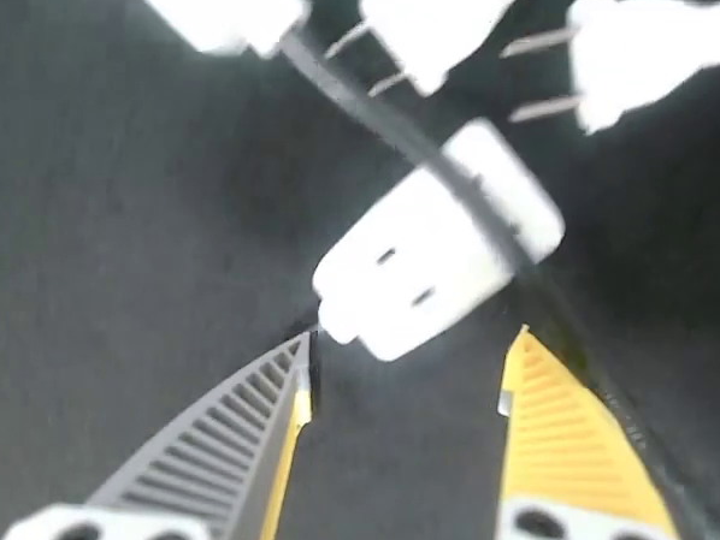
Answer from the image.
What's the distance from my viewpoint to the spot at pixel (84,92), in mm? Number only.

140

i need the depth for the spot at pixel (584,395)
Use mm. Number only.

103

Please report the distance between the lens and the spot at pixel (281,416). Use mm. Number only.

104

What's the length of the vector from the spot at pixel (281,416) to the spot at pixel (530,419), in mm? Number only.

45

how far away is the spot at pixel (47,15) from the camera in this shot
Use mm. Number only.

135

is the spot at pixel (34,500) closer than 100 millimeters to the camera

no

